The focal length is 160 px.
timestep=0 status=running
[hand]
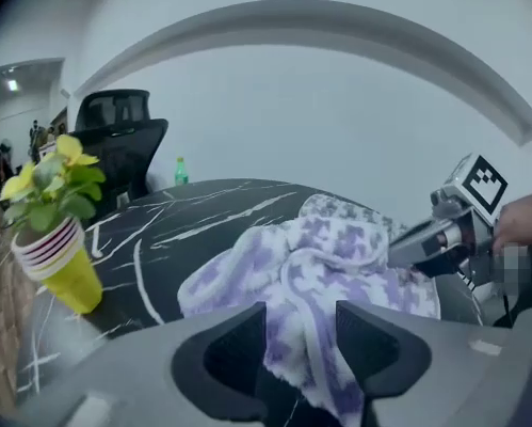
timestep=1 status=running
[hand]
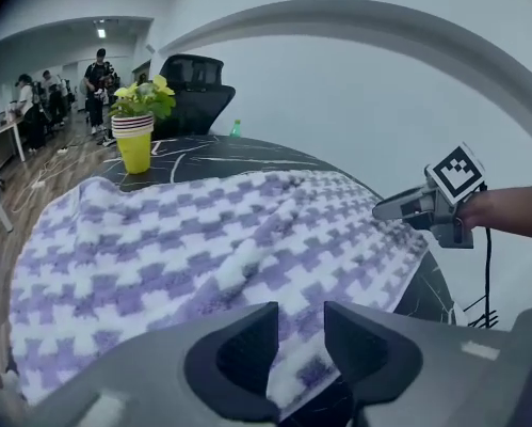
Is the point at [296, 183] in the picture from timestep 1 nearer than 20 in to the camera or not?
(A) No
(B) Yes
(B)
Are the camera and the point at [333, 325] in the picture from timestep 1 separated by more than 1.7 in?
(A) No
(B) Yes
(B)
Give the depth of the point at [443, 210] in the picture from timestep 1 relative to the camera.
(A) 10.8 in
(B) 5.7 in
(B)
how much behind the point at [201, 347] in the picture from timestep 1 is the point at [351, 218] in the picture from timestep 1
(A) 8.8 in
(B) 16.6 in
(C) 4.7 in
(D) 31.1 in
(A)
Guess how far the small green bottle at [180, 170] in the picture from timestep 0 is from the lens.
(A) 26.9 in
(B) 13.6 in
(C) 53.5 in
(A)
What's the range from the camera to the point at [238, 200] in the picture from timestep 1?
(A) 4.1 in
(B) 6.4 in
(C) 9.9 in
(C)
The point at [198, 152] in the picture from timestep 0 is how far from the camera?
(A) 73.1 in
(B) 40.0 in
(B)
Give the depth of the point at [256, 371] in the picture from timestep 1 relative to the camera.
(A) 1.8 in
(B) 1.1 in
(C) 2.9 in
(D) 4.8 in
(C)
